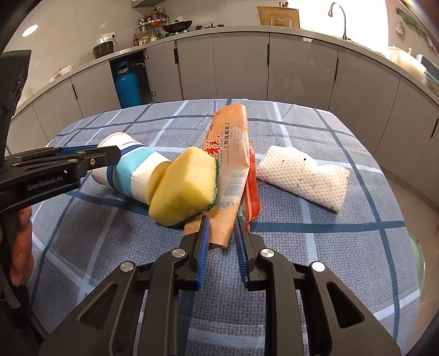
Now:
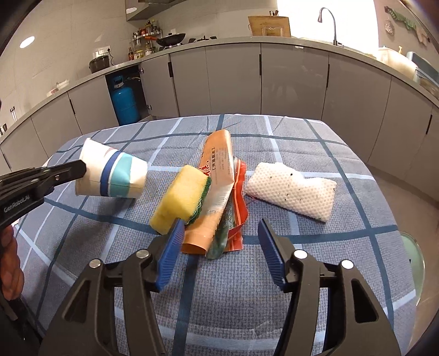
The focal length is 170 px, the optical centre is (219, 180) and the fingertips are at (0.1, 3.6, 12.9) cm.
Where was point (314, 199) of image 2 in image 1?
[327, 187]
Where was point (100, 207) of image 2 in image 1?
[99, 190]
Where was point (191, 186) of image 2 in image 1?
[204, 171]
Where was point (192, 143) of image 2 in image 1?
[198, 125]
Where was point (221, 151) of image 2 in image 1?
[237, 129]
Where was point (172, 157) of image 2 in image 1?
[177, 137]
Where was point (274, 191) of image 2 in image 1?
[286, 176]
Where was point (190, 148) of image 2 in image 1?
[196, 129]
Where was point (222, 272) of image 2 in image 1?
[229, 261]
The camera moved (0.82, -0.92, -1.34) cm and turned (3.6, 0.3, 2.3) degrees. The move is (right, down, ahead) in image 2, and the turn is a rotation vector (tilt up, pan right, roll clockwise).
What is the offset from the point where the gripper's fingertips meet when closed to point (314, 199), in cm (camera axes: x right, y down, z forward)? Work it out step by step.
Same point in image 1: (327, 187)
Lens distortion: too large to triangulate
Estimated depth ≈ 16.4 cm
Right of the camera ≈ 10.3 cm
Down from the camera ≈ 2.2 cm
Offset = (right, down, depth) − fingertips = (10.3, 2.2, 16.4) − (0.1, 3.6, 12.9) = (10.2, -1.4, 3.5) cm
Between the fingers? no
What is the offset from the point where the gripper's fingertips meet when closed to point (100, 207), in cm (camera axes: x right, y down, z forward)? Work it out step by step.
Same point in image 1: (99, 190)
Lens distortion: too large to triangulate
Estimated depth ≈ 20.4 cm
Right of the camera ≈ -17.7 cm
Down from the camera ≈ 4.1 cm
Offset = (right, down, depth) − fingertips = (-17.7, 4.1, 20.4) − (0.1, 3.6, 12.9) = (-17.8, 0.5, 7.5) cm
Between the fingers? no
